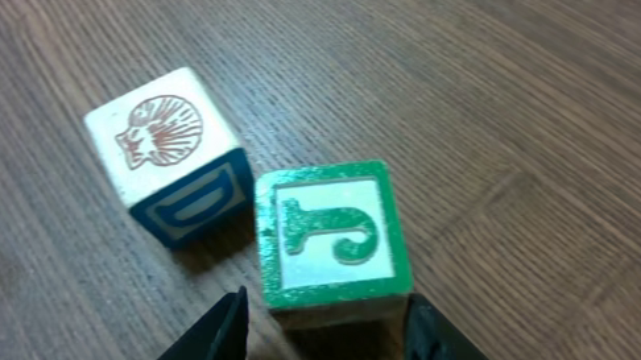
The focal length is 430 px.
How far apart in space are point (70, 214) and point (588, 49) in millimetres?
182

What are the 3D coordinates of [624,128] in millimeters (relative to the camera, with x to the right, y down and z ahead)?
(98, -17, 135)

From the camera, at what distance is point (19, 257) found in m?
0.122

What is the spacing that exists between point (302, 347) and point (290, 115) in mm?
71

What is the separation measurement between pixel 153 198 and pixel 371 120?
2.84 inches

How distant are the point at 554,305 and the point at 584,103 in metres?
0.070

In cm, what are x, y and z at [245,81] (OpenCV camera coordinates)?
(-2.6, -3.5, 14.8)

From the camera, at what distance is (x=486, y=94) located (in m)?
0.143

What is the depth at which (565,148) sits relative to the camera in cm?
13.3

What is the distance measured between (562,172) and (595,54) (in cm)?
5.4

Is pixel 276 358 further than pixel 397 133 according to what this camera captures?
No

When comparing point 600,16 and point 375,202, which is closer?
point 375,202

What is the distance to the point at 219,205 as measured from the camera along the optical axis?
0.117 m

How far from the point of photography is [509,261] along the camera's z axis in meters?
0.117

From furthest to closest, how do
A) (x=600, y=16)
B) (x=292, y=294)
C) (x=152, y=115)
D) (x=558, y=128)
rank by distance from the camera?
1. (x=600, y=16)
2. (x=558, y=128)
3. (x=152, y=115)
4. (x=292, y=294)

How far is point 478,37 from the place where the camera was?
155 millimetres

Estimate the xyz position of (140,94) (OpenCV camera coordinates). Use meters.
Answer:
(-0.046, -0.022, 0.108)

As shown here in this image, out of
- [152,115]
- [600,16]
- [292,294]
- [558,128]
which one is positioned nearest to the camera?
[292,294]

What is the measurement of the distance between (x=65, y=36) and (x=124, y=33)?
0.075 feet

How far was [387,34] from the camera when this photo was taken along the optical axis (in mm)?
156

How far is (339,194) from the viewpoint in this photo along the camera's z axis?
0.093 meters

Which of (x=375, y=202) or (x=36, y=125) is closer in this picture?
(x=375, y=202)

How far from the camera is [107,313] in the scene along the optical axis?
0.375 feet
